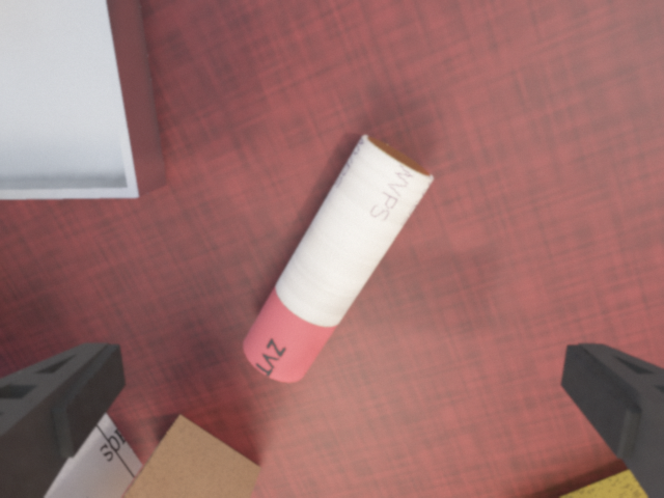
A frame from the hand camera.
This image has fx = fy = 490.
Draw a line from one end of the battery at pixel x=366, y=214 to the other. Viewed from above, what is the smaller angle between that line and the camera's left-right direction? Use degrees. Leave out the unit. 60
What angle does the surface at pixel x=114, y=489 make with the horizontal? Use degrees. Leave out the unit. 90
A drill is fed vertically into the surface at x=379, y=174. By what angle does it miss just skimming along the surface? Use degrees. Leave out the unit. 77
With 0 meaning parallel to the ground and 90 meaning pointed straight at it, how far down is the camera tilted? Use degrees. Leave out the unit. 70
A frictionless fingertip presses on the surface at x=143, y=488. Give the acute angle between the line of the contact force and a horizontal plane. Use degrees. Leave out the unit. 0
